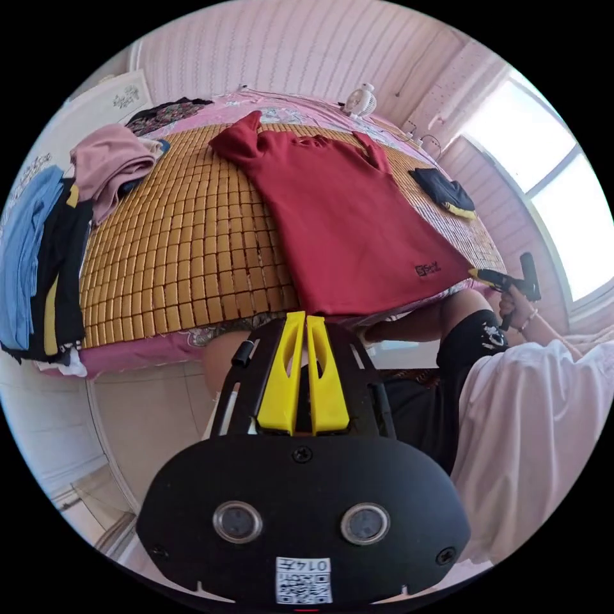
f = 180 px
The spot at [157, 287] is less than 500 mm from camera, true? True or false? true
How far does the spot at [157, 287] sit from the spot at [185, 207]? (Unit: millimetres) 200 mm
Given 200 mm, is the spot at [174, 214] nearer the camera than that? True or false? false
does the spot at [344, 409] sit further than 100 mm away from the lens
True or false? false
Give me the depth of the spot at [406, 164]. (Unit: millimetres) 698 mm
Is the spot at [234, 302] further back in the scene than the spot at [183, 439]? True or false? false
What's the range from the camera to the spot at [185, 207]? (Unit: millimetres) 307 mm
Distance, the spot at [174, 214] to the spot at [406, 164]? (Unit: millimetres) 1103 mm
